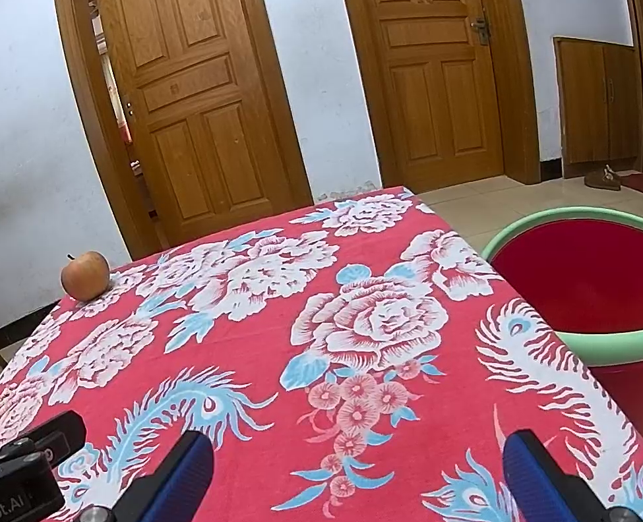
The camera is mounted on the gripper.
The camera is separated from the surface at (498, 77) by 207.9 centimetres.
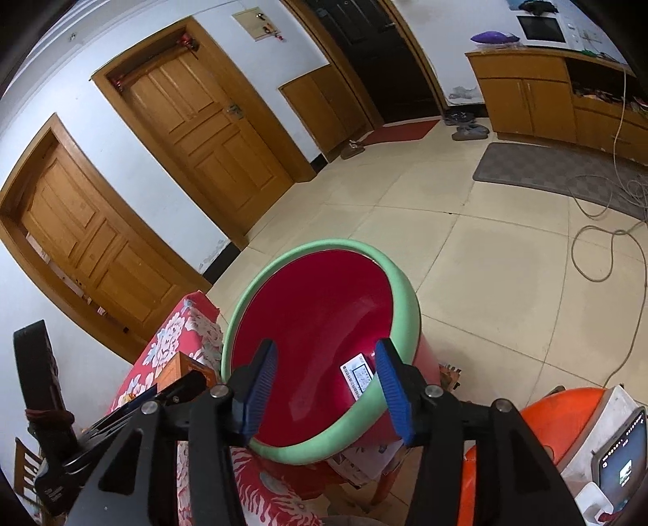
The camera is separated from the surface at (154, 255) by 163.7 centimetres.
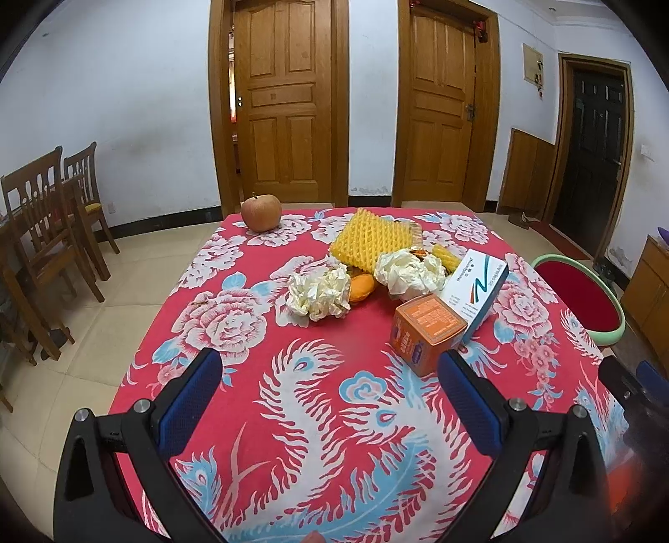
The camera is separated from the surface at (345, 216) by 48.3 centimetres.
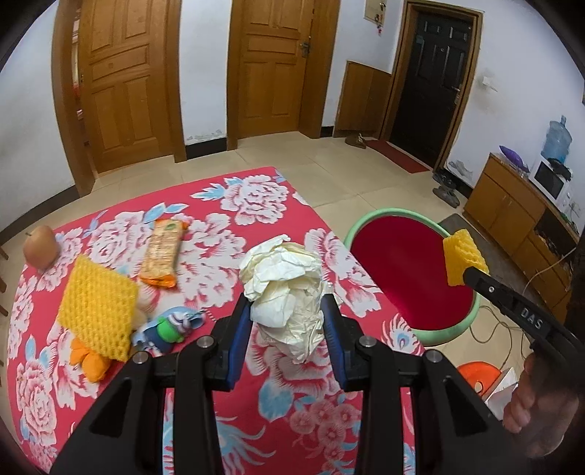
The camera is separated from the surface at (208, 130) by 154.3 centimetres.
